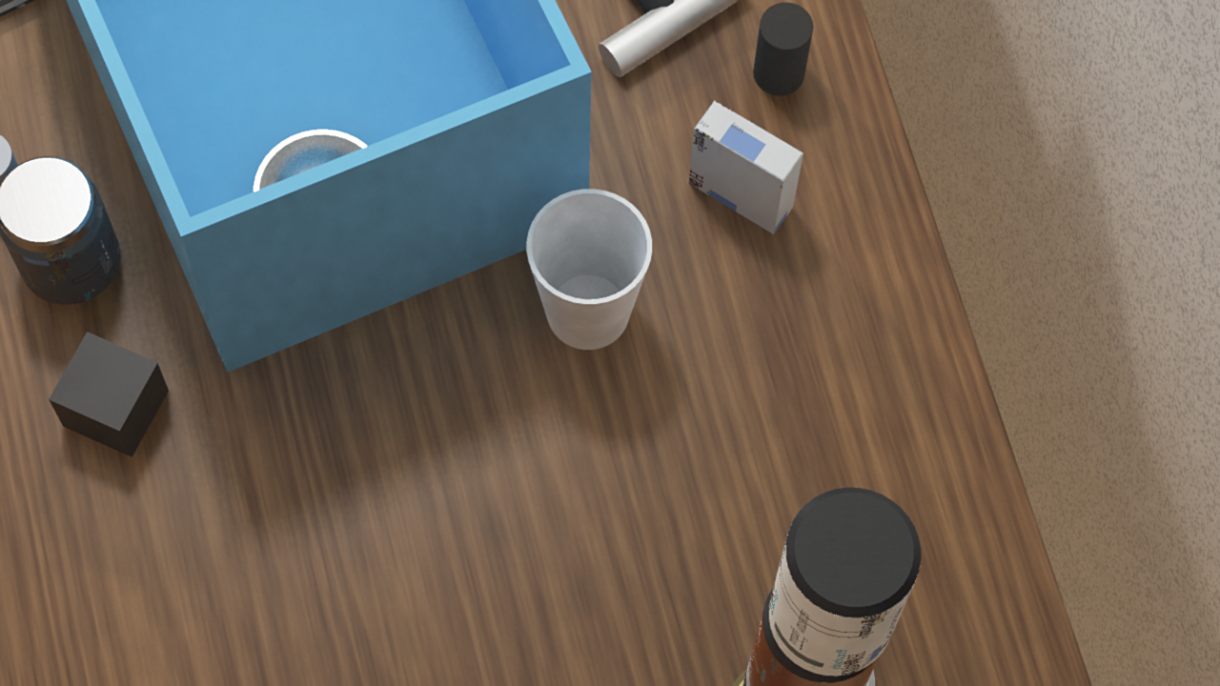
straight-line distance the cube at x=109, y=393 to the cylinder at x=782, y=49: 0.49 metres.
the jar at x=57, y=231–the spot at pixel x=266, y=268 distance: 0.15 metres.
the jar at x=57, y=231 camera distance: 1.64 metres.
